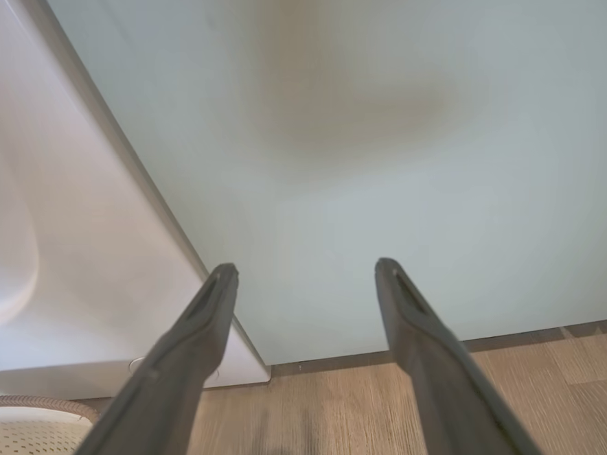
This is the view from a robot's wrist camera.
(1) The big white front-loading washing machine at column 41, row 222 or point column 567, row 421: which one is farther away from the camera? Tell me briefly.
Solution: The farther one is point column 567, row 421.
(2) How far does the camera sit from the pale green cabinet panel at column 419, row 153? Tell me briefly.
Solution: Looks like 0.219 meters.
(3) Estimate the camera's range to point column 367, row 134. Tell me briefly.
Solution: 0.209 meters from the camera.
